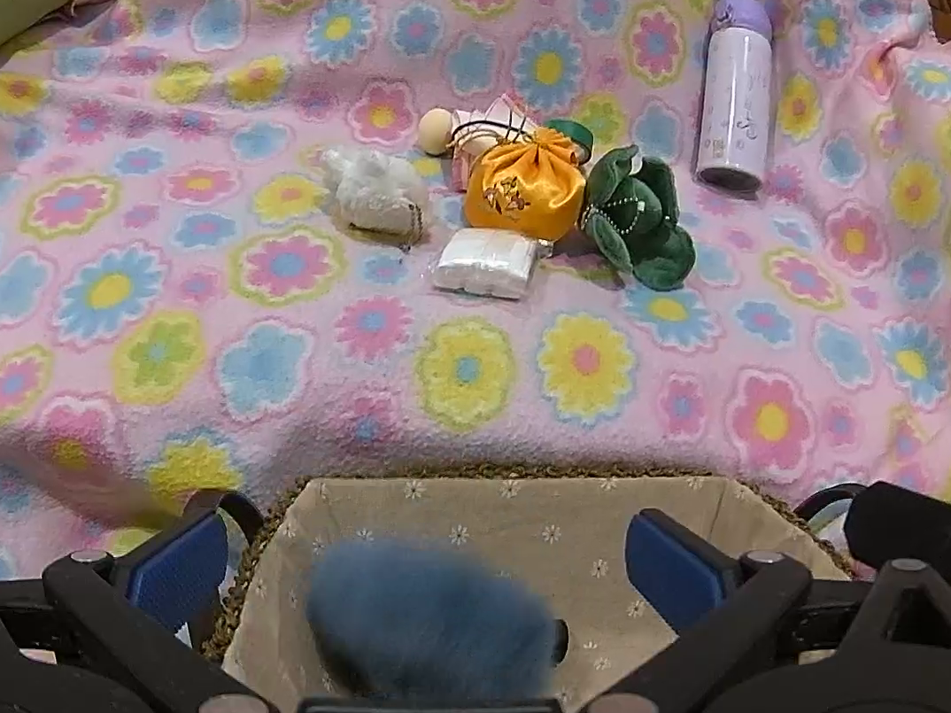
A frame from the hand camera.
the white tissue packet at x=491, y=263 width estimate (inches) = 2.0
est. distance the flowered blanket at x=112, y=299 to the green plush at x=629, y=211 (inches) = 12.1
